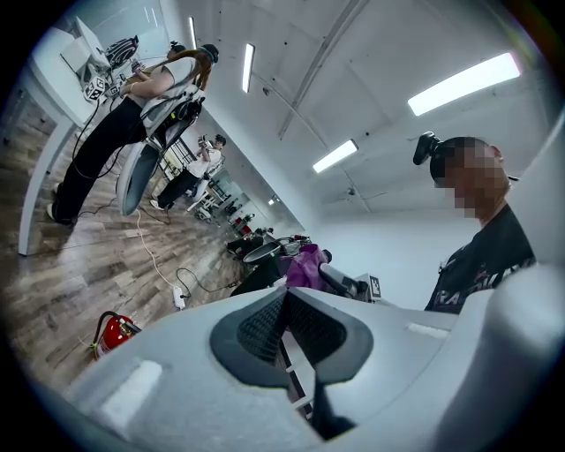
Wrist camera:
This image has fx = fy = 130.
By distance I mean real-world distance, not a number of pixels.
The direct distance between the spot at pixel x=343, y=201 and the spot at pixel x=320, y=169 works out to 1.1 metres.
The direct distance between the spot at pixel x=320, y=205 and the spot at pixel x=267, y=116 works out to 3.2 metres.
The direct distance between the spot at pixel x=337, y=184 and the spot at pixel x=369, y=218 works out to 1.1 metres.
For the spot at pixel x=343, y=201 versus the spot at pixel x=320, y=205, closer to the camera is the spot at pixel x=343, y=201.
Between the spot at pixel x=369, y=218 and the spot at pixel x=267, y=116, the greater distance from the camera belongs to the spot at pixel x=267, y=116.
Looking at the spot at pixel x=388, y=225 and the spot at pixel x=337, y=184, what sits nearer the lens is the spot at pixel x=388, y=225.
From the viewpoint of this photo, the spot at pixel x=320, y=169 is 2.6 metres away.
